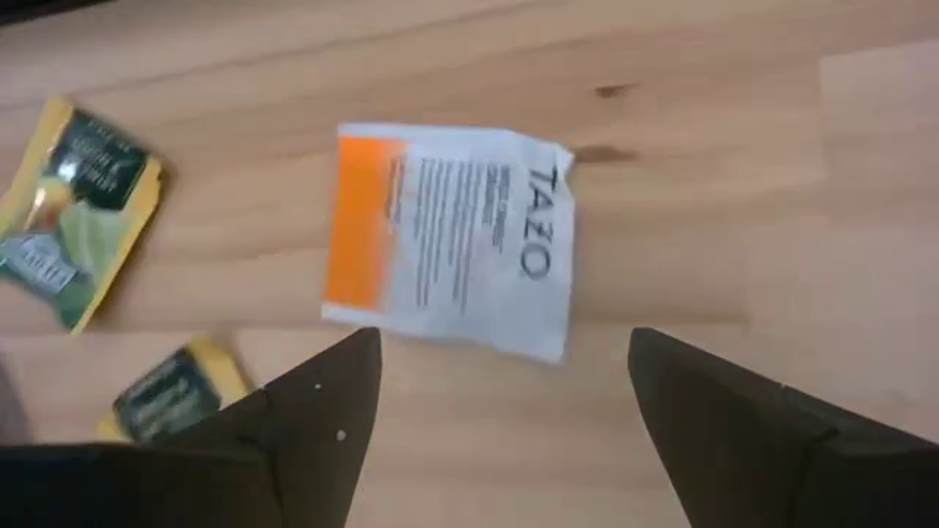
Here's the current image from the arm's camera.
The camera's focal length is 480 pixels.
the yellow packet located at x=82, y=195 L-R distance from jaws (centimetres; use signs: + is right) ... -16
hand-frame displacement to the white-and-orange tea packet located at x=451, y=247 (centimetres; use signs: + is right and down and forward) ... -2, -1, +5
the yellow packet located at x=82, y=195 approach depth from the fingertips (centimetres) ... 8
